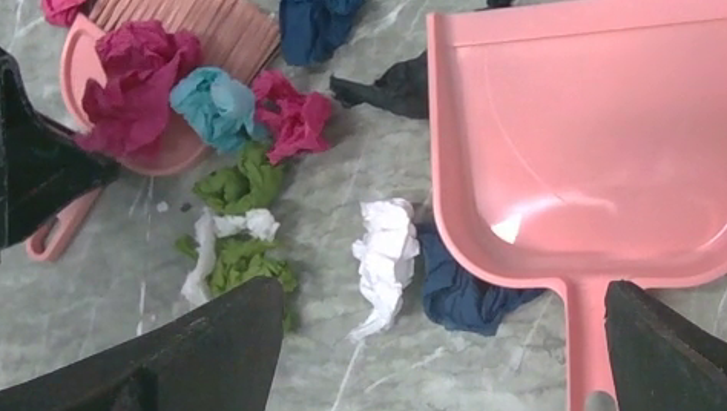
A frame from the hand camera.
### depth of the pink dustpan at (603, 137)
28cm

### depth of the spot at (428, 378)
32cm

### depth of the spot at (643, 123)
28cm

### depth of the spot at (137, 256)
40cm

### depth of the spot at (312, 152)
35cm

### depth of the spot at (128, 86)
37cm

